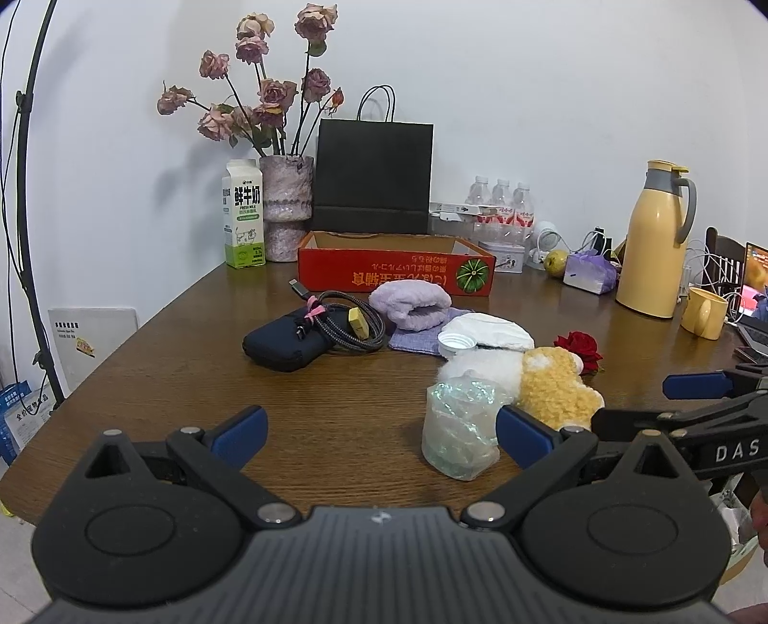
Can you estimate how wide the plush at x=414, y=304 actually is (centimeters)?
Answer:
6.0 cm
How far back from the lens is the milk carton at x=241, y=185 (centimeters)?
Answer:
65.9 cm
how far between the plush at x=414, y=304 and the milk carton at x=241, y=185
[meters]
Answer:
0.490 m
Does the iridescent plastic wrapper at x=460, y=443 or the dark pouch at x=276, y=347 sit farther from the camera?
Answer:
the dark pouch
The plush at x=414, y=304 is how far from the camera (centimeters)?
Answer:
40.1 cm
